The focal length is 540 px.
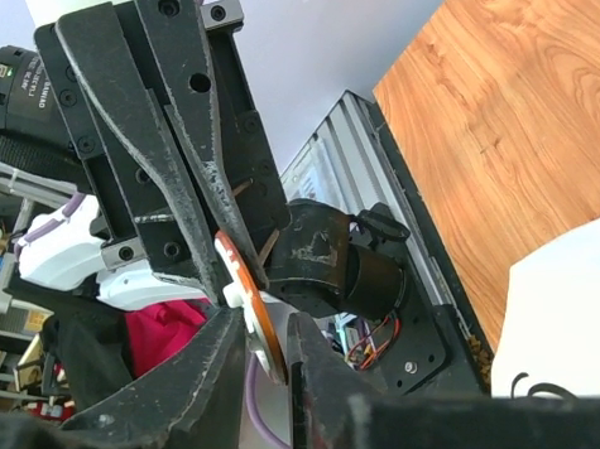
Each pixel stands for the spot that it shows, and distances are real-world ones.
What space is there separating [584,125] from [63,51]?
1.194 feet

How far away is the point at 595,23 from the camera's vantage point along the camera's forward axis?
431 millimetres

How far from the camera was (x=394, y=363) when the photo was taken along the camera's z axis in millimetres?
480

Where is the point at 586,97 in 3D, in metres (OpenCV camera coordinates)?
(0.215, -0.095, 0.415)

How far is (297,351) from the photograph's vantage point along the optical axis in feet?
0.351

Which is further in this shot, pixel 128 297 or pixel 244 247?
pixel 128 297

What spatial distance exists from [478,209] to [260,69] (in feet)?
1.132

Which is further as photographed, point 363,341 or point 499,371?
point 363,341

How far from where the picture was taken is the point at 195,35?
19.4 cm

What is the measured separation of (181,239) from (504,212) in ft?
1.046

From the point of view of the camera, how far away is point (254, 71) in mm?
684

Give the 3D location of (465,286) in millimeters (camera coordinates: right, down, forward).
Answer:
(137, 52, 451)

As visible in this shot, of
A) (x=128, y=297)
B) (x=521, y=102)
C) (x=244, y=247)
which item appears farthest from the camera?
(x=128, y=297)

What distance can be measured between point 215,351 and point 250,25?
1.950 ft

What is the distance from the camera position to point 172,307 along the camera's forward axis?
29.80 inches

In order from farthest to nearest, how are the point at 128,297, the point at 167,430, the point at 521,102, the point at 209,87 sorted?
1. the point at 128,297
2. the point at 521,102
3. the point at 209,87
4. the point at 167,430

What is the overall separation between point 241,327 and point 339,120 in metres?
0.609

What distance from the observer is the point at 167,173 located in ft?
0.542

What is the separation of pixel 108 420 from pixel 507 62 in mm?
506

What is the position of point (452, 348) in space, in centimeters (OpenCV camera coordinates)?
(12.4, 10.2, 44.0)

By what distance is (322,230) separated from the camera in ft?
1.426

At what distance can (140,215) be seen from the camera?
8.10 inches

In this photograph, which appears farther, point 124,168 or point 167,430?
point 124,168
